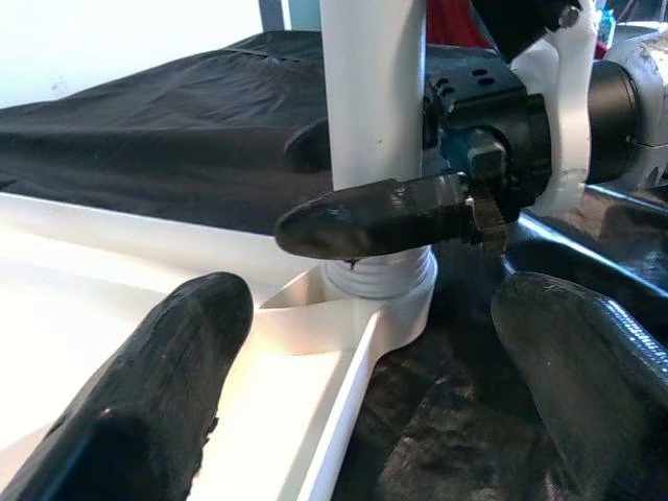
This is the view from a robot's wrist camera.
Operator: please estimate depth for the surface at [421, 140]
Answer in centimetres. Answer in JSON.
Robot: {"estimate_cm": 15.2}
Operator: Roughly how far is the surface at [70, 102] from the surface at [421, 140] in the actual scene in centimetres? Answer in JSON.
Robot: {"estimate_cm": 54.5}
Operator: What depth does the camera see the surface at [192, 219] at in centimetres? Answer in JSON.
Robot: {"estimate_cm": 28.7}
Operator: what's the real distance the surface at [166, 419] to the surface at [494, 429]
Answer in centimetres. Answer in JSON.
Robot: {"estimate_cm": 13.8}
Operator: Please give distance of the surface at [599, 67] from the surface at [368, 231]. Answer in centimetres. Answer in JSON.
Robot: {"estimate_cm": 10.2}
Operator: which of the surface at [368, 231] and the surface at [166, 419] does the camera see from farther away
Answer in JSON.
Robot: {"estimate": "surface at [368, 231]"}
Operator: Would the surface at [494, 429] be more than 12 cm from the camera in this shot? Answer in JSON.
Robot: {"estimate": true}
